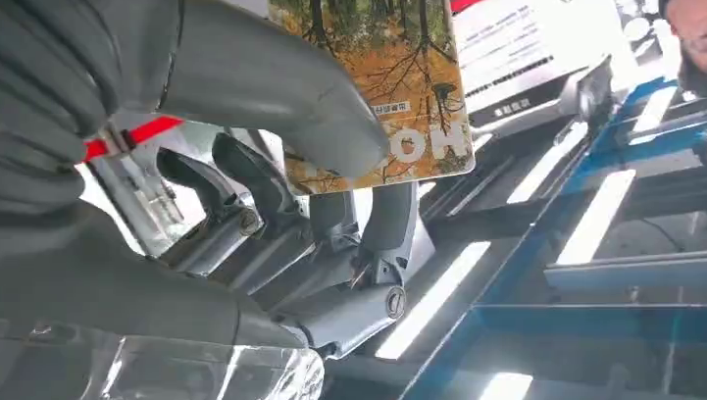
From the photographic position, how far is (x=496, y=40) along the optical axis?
23.098ft

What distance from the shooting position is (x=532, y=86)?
7.002m

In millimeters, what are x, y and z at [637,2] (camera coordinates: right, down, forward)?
(1167, -812, 1691)

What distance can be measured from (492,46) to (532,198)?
162.35 inches

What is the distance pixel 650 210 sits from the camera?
3010 mm

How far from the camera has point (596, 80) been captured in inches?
182.89

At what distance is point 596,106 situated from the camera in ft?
15.033

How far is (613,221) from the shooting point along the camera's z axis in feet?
9.636

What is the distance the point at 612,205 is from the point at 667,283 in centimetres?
102.3

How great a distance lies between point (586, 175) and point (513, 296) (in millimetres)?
1851

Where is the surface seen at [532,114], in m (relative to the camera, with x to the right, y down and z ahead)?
(3.059, -1.462, 7.103)

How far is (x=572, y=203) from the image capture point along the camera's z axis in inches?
142.09

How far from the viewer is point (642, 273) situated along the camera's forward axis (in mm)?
2209

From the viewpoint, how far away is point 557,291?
261.6cm

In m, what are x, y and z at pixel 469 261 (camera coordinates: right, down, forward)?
(0.919, 0.487, 3.309)
